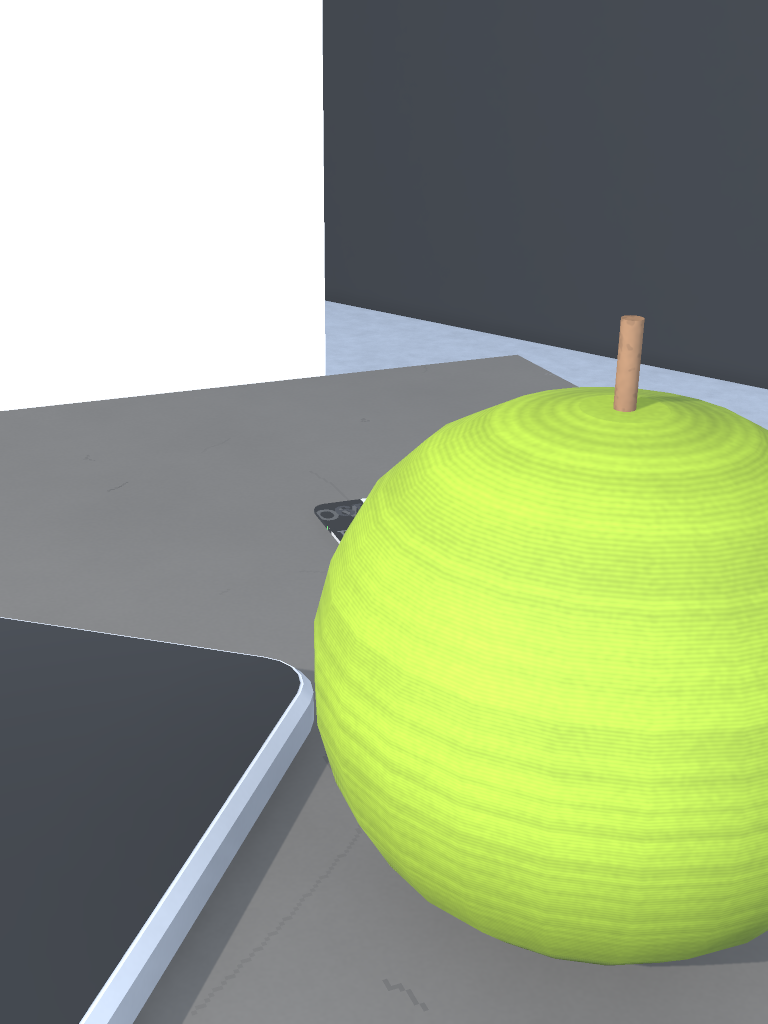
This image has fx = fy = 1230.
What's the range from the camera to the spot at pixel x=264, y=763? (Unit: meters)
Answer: around 0.172 m
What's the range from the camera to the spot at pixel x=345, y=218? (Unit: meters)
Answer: around 4.187 m
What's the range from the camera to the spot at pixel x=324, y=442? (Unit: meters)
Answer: around 0.316 m
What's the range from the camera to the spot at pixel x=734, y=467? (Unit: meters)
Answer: around 0.126 m
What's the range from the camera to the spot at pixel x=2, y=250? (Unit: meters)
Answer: around 0.523 m
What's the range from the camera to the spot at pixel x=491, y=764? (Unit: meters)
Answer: around 0.119 m
